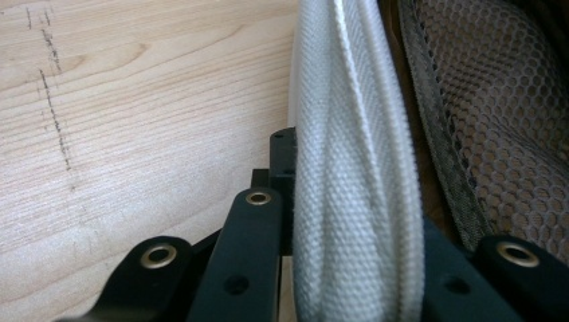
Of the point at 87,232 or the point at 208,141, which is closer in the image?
the point at 87,232

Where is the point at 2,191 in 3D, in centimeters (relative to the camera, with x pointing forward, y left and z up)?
(12.6, 12.3, -1.3)

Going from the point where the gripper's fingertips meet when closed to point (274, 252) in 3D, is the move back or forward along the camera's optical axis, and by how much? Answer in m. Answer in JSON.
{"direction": "back", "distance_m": 0.051}

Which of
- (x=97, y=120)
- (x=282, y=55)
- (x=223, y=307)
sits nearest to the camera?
(x=223, y=307)

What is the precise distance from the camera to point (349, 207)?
6.7 cm

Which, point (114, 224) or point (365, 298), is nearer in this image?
point (365, 298)

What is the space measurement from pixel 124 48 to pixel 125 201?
3.80 inches

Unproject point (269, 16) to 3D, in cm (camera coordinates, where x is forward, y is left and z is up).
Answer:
(21.0, 1.1, 10.5)

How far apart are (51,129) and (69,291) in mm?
79

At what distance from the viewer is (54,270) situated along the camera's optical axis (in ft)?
0.385

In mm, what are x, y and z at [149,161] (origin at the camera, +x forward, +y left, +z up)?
(145, 67, 0)

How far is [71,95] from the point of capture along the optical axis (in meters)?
0.153

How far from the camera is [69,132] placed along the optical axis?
14.4 centimetres

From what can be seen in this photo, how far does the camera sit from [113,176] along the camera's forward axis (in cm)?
13.9

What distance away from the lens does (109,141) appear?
0.146 meters

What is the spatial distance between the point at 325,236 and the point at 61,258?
117 millimetres

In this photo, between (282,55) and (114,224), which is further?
(282,55)

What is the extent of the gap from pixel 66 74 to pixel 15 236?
0.288 ft

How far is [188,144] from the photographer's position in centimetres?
15.4

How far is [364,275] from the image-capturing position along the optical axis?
62mm

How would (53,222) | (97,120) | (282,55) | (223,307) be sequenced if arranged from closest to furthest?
(223,307)
(53,222)
(97,120)
(282,55)

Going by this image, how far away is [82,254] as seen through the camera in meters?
0.122

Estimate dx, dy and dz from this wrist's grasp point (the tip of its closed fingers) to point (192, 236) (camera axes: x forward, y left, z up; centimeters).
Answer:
(2.2, 5.2, -3.3)

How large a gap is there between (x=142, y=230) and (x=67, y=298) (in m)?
0.036

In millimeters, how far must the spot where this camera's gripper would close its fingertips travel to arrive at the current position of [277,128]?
63

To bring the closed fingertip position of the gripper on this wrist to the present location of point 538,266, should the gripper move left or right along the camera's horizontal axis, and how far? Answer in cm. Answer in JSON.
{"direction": "right", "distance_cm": 4.3}

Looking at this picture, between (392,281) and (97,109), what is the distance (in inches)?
6.33
